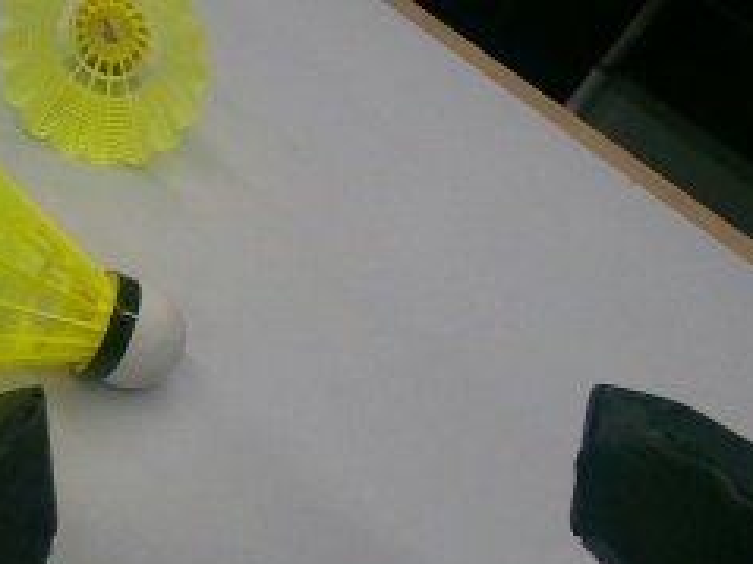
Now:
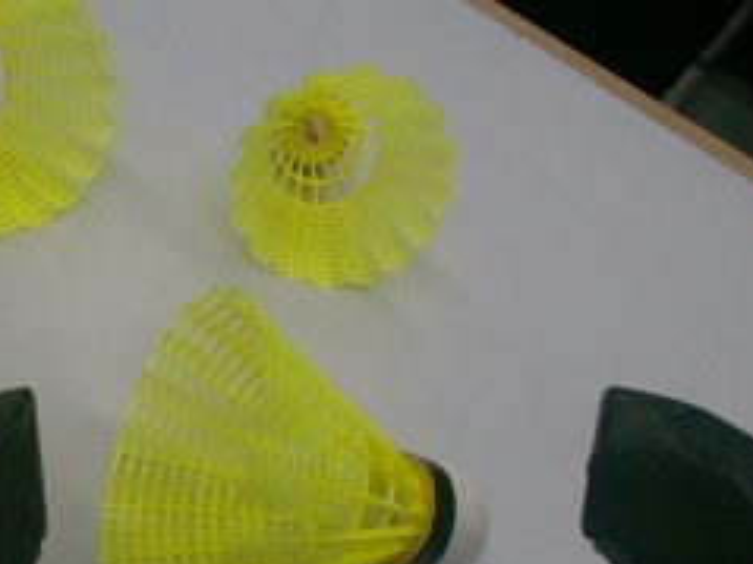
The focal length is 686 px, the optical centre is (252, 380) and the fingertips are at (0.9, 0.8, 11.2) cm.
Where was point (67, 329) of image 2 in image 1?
out of view
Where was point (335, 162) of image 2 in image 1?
[132, 61]
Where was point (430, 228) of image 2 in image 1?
[194, 109]
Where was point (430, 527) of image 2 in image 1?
[109, 321]
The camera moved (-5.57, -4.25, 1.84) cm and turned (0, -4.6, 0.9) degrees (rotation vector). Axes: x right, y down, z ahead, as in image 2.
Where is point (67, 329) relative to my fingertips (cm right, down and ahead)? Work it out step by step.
Same point in image 1: out of view, so can't triangulate
Estimated depth: about 17.6 cm
Right of the camera = (x - centre x) * depth / focal length = (67 - 252) * 17.6 / 686 = -4.7 cm
Down from the camera = (y - centre y) * depth / focal length = (329 - 380) * 17.6 / 686 = -1.3 cm
Offset = (right, down, depth) - fingertips = (-4.7, -1.3, 17.6) - (0.9, 0.8, 11.2) = (-5.6, -2.1, 6.4) cm
Between the fingers? no
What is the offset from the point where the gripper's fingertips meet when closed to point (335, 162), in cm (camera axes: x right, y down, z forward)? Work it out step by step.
Same point in image 1: (132, 61)
Lens distortion: small
With the camera's turn undone = (132, 61) rotated by (0, 4.6, -0.9) degrees = (183, 66)
Parallax in x = 183 - 335 = -152 px
Pixels from centre = 183 - 252 = -69 px
Depth = (focal length * move right - pixels from centre * move ahead) / parallax = (686 * (-5.57) - (-69) * 1.84) / (-152) = (-3821.02 - (-126.96)) / (-152) = -3694.06 / (-152) = 24.3 cm
Right of the camera = (x - centre x) * depth / focal length = (335 - 252) * 24.3 / 686 = 2.9 cm
Down from the camera = (y - centre y) * depth / focal length = (162 - 380) * 24.3 / 686 = -7.7 cm
Offset = (right, down, depth) - fingertips = (2.9, -7.7, 24.3) - (0.9, 0.8, 11.2) = (2.0, -8.5, 13.1) cm
Between the fingers? no
